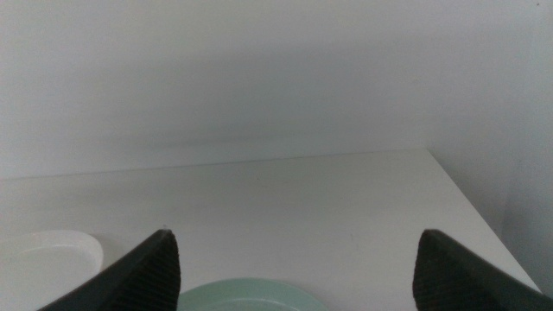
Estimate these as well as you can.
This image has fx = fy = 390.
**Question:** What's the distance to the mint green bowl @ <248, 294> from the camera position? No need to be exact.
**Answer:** 14 in

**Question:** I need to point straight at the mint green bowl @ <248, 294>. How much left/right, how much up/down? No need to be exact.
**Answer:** Left: 1 in / down: 7 in

